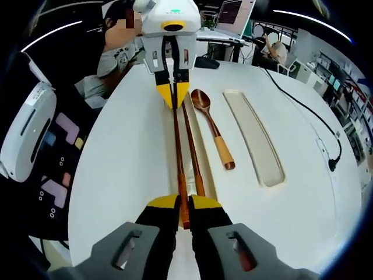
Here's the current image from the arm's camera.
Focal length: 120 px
Relative to the camera, is pixel 262,54 farther off than pixel 155,153?
Yes.
Is it the case that pixel 193,208 is closer to the camera than the loose chopstick at pixel 193,146?
Yes.
nearer the camera? pixel 129,86 or the wooden spoon at pixel 213,129
wooden spoon at pixel 213,129
Give me the range from the camera to pixel 176,64. [inches] Number only.
6.5
